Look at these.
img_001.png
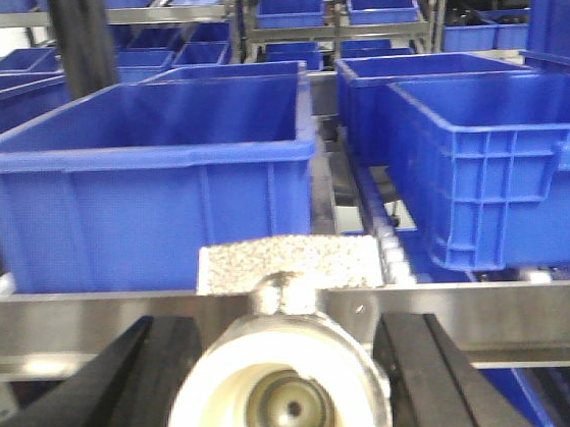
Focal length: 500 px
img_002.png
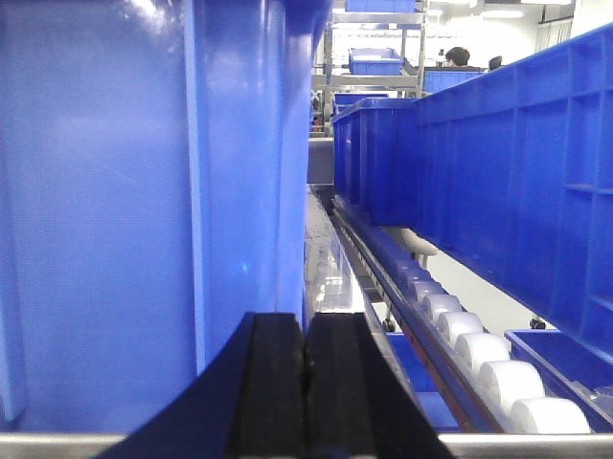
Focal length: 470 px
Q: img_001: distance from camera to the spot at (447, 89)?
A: 0.892 metres, roughly.
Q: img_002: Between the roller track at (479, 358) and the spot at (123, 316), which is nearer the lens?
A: Looks like the spot at (123, 316).
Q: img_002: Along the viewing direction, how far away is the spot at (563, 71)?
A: About 0.280 metres.
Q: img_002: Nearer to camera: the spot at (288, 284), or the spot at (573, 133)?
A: The spot at (288, 284) sits closer.
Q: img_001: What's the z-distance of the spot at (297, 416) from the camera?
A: It's 0.116 metres away.
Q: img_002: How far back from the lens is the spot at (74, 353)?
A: Looks like 0.200 metres.
